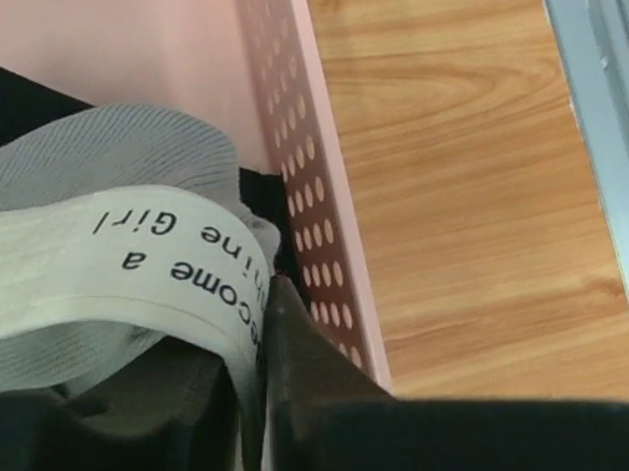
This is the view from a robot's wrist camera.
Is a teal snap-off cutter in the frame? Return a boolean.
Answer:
false
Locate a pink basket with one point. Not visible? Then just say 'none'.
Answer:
(311, 155)
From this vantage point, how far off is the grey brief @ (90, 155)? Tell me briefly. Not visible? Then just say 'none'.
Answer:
About 16 cm.
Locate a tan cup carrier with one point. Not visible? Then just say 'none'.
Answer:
none
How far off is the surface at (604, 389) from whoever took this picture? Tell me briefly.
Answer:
31 cm.
